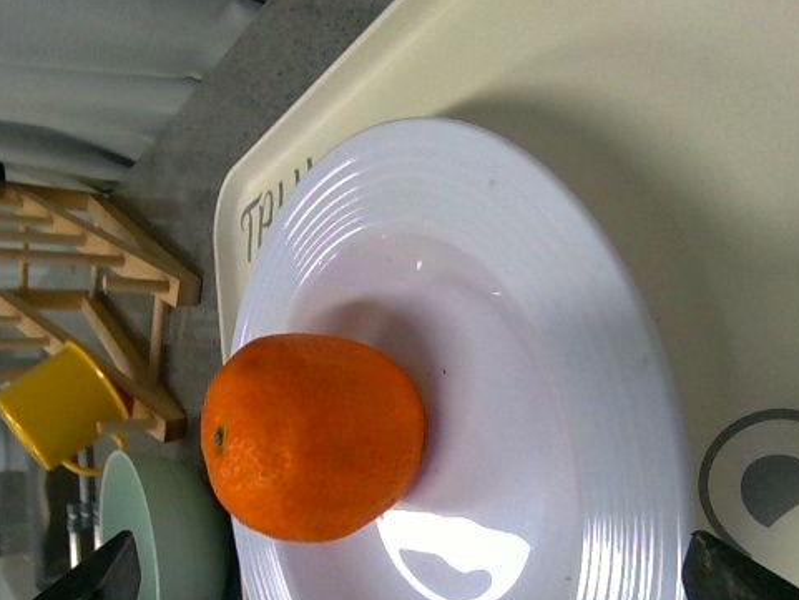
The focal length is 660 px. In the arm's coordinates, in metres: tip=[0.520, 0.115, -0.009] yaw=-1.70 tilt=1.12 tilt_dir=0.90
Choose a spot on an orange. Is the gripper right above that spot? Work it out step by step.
Orange: pixel (311, 416)
Where the gripper would land: (666, 508)
Error right in the picture ≈ -0.096 m
Error up in the picture ≈ 0.014 m
Picture right, in the arm's axes = (cos(yaw), sin(yaw)) = (cos(-1.70), sin(-1.70)) = (-0.129, -0.992)
Picture up, in the arm's axes = (-sin(yaw), cos(yaw)) = (0.992, -0.129)
Move = error right × picture right + error up × picture up = -0.096 × (-0.129, -0.992) + 0.014 × (0.992, -0.129) = (0.026, 0.093) m
New position = tip + move = (0.520, 0.115) + (0.026, 0.093) = (0.546, 0.208) m
Distance to move = √(0.026² + 0.093²) = 0.097 m
Lined up (within 0.02 m)? 0.097 ≥ 0.02, so no
